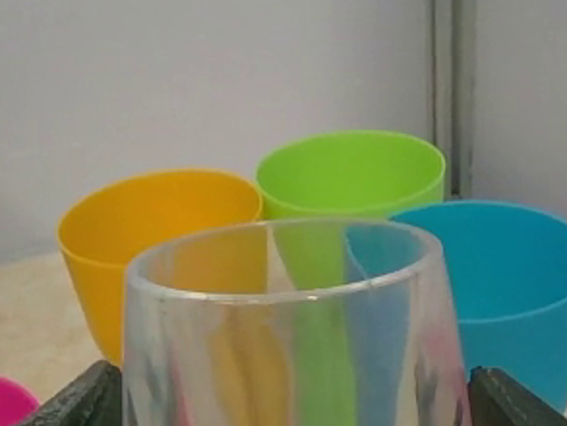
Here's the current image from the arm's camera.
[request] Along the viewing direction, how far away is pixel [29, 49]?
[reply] Depth: 23.4 in.
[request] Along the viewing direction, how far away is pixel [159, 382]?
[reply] Depth: 4.7 in.
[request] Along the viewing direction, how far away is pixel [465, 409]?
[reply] Depth: 5.3 in.
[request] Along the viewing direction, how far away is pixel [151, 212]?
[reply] Depth: 13.6 in.
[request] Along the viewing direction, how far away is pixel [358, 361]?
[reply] Depth: 4.5 in.
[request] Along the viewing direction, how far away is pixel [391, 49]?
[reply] Depth: 26.3 in.
